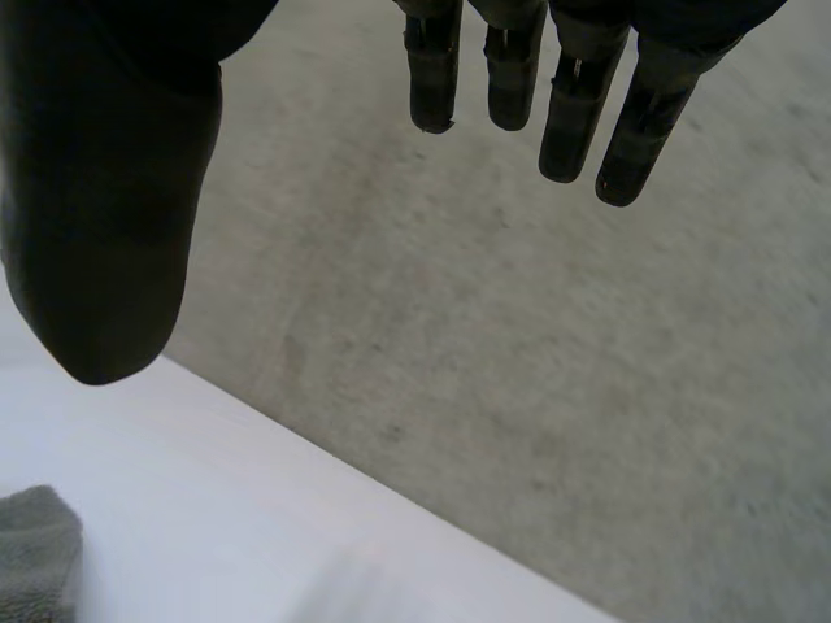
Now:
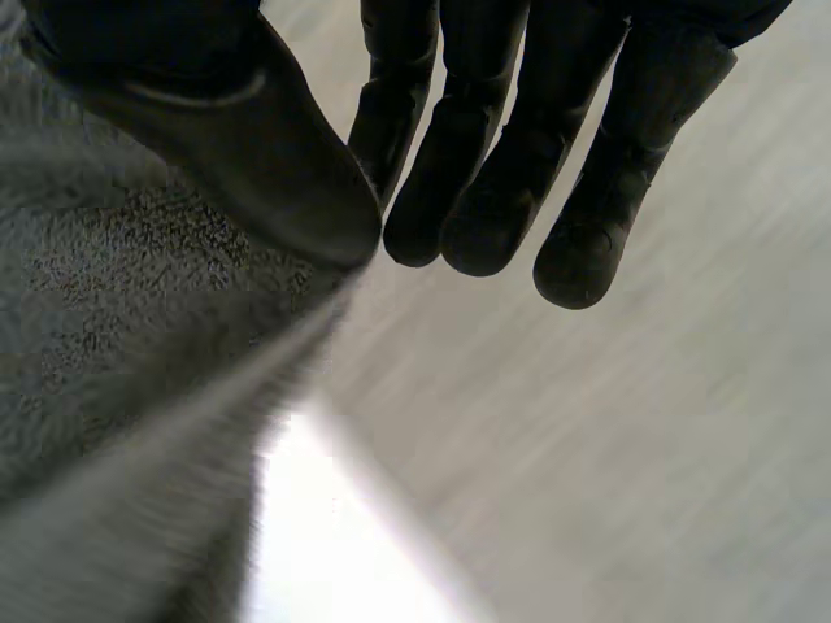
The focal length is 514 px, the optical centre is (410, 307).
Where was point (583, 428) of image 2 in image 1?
[478, 357]
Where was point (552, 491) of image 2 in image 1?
[469, 415]
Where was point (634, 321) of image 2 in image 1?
[490, 256]
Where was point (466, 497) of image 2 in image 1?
[404, 446]
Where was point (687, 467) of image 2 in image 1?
[563, 360]
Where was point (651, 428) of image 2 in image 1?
[528, 339]
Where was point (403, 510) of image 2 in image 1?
[355, 478]
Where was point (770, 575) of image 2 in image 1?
[639, 417]
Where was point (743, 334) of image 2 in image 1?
[574, 242]
